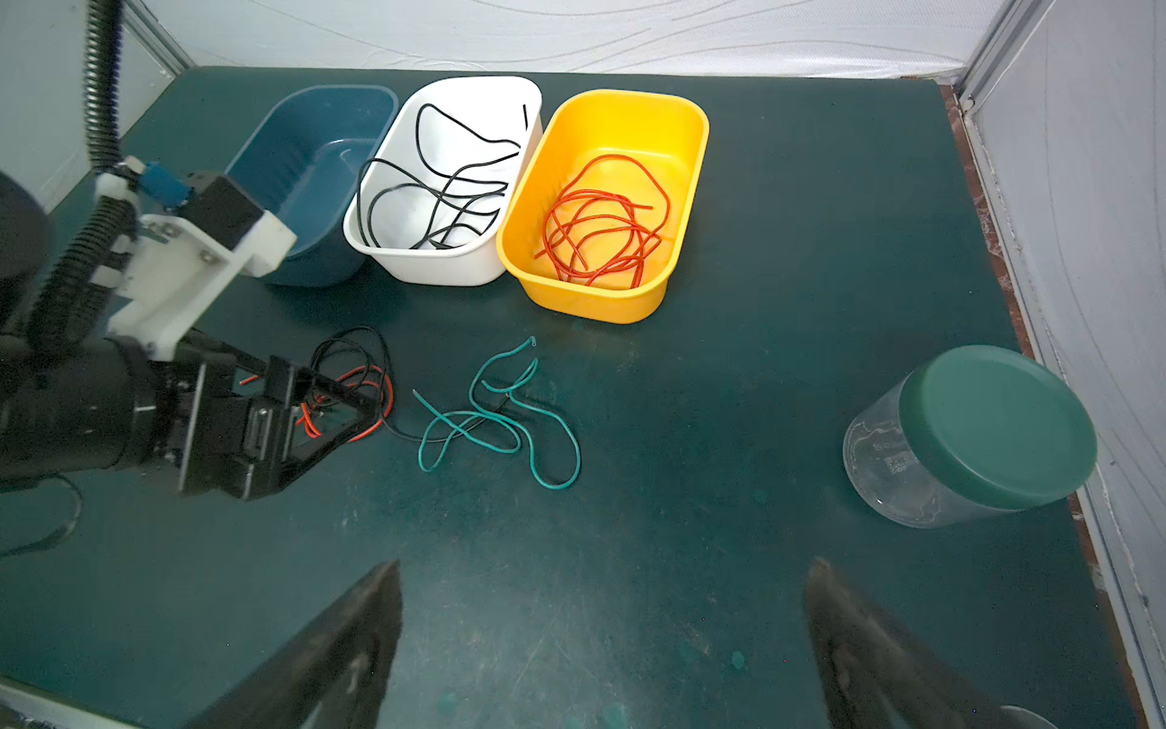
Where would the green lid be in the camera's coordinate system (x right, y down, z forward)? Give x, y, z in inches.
[8.0, 1.5, 8.3]

